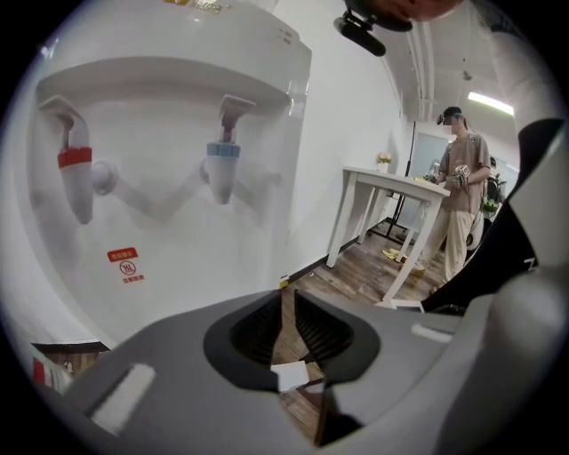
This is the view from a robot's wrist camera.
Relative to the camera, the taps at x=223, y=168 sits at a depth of 87 mm.
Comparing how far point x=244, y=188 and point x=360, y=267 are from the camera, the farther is point x=360, y=267.
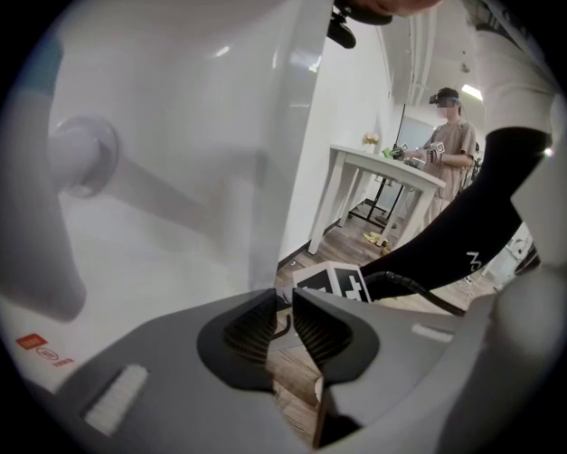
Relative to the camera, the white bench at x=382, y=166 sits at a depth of 536 mm.
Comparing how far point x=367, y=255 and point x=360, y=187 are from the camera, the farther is point x=360, y=187.
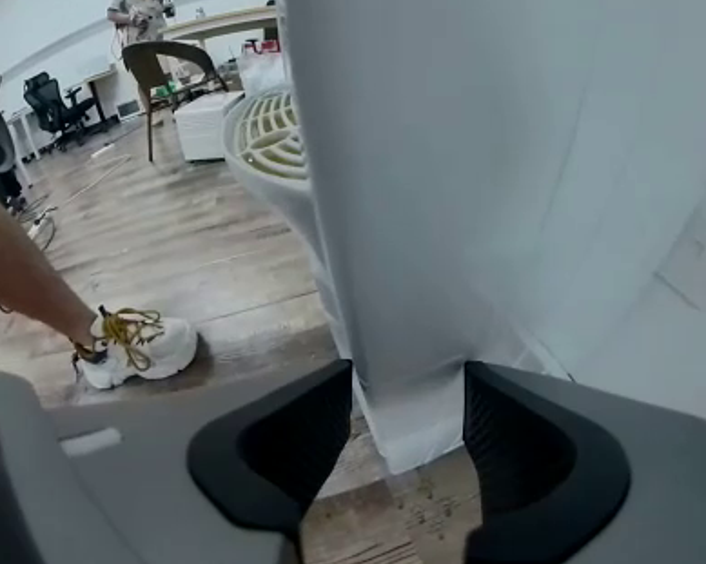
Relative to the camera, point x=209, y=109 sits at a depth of 1043 mm.
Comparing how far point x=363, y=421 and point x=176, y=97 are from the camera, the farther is point x=176, y=97.
